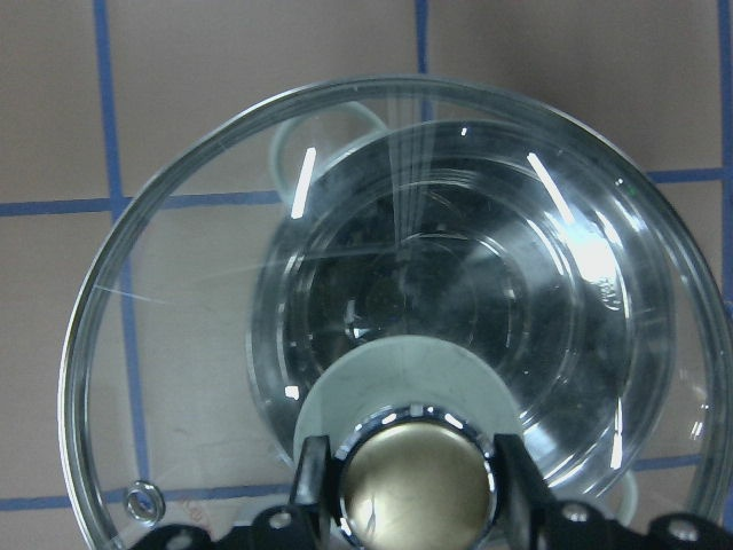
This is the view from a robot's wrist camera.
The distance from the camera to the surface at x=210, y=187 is 15in.
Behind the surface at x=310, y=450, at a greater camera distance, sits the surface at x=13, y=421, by 11in.
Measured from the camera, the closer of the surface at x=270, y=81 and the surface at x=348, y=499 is the surface at x=348, y=499.
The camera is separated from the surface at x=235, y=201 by 15in.
